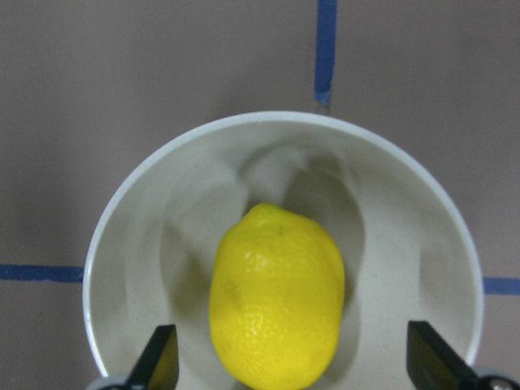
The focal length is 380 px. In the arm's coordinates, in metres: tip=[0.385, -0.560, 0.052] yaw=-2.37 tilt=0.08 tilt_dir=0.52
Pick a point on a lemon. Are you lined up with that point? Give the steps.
Lemon: at (279, 279)
Where the gripper would land: (289, 331)
Offset right in the picture ≈ -0.004 m
Offset up in the picture ≈ 0.023 m
Picture right, in the arm's axes = (cos(yaw), sin(yaw)) = (cos(-2.37), sin(-2.37)) = (-0.717, -0.697)
Picture up, in the arm's axes = (-sin(yaw), cos(yaw)) = (0.697, -0.717)
Move = offset right × picture right + offset up × picture up = -0.004 × (-0.717, -0.697) + 0.023 × (0.697, -0.717) = (0.019, -0.014) m
Target = tip + move = (0.385, -0.560) + (0.019, -0.014) = (0.404, -0.574) m
Length of the move = √(0.019² + (-0.014)²) = 0.024 m
Lined up (within 0.02 m)? 0.024 ≥ 0.02, so no
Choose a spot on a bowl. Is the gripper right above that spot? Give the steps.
Bowl: at (398, 229)
Where the gripper would land: (289, 331)
Offset right in the picture ≈ 0.055 m
Offset up in the picture ≈ 0.036 m
Picture right, in the arm's axes = (cos(yaw), sin(yaw)) = (cos(-2.37), sin(-2.37)) = (-0.717, -0.697)
Picture up, in the arm's axes = (-sin(yaw), cos(yaw)) = (0.697, -0.717)
Move = offset right × picture right + offset up × picture up = 0.055 × (-0.717, -0.697) + 0.036 × (0.697, -0.717) = (-0.014, -0.064) m
Target = tip + move = (0.385, -0.560) + (-0.014, -0.064) = (0.371, -0.624) m
Length of the move = √((-0.014)² + (-0.064)²) = 0.066 m
Lined up (within 0.02 m)? 0.066 ≥ 0.02, so no
